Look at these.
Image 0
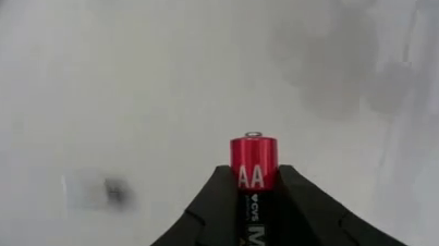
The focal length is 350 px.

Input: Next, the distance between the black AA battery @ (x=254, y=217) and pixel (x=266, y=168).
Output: approximately 1.3 cm
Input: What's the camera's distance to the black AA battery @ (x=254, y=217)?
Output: approximately 9.2 cm
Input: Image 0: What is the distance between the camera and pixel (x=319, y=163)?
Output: approximately 26.3 cm
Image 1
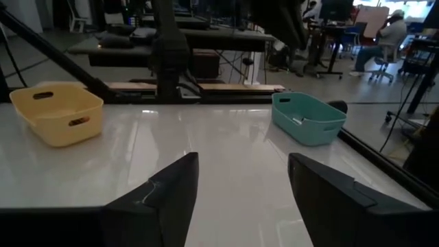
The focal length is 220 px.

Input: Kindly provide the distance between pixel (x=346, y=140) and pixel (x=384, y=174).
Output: approximately 9.9 cm
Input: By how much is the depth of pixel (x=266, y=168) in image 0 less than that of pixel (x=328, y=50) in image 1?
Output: 420.2 cm
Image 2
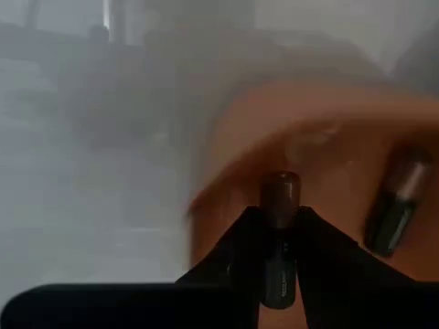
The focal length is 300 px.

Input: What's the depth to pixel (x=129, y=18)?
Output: approximately 9.5 cm
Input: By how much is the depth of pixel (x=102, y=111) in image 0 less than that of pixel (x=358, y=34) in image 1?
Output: 358.5 cm
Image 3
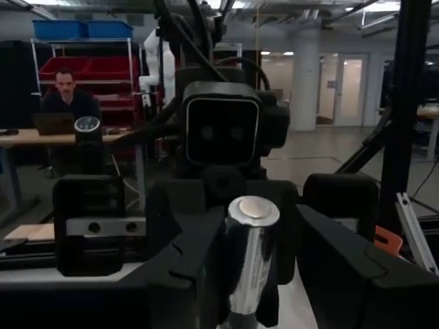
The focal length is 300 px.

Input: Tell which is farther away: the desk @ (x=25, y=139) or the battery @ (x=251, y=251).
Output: the desk
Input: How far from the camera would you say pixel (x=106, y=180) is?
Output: approximately 17.1 cm
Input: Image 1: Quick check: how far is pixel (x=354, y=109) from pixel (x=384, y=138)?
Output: approximately 73.2 cm
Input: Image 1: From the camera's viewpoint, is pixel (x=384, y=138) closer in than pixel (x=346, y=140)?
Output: no
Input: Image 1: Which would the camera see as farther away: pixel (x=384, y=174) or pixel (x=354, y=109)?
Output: pixel (x=354, y=109)
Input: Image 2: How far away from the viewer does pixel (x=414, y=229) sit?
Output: approximately 11.7 cm
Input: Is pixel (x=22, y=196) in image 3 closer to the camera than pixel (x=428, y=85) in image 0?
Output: no
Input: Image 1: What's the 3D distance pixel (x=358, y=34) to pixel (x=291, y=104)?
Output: approximately 430.2 cm
